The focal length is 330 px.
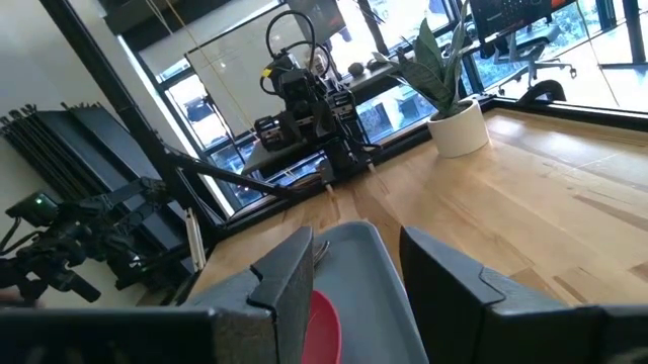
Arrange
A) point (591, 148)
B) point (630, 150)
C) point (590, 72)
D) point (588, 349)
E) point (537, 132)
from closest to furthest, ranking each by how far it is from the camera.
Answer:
point (588, 349)
point (630, 150)
point (591, 148)
point (537, 132)
point (590, 72)

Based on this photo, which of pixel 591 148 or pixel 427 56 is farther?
pixel 427 56

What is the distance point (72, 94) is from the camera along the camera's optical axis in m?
2.713

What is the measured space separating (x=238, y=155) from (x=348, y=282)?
10.973 ft

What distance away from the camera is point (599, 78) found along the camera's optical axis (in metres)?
2.731

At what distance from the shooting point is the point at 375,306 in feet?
1.165

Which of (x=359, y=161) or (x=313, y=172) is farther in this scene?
(x=313, y=172)

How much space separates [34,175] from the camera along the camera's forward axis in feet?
7.702

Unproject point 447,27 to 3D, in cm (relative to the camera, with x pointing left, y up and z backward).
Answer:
(-123.3, 163.8, -345.8)

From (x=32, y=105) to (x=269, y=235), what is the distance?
2.726 metres

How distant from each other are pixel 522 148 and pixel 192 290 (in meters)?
0.629

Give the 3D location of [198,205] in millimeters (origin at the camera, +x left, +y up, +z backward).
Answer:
(306, -54, -766)

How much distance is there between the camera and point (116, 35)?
3086mm

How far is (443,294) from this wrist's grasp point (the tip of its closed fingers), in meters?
0.038

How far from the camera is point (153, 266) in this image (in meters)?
0.823

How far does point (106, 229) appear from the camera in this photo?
787 millimetres

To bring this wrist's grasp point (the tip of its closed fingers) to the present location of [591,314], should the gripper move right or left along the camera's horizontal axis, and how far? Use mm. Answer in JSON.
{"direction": "right", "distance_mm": 21}

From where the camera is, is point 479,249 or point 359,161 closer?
point 479,249

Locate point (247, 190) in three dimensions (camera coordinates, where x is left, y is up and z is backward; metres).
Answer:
(0.216, -0.021, -0.859)

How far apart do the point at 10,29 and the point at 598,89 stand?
451.3cm

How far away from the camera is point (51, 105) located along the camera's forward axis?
2.500m

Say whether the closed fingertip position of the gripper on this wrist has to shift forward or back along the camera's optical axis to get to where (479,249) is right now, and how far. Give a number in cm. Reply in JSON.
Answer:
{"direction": "forward", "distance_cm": 25.5}

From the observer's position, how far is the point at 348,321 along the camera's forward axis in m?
0.356

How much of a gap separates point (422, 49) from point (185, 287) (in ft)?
2.085

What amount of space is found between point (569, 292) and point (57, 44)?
3712mm

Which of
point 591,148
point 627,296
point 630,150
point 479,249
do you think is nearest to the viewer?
point 627,296

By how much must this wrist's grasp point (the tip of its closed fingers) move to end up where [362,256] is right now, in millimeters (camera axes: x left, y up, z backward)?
(-34, -83, -342)
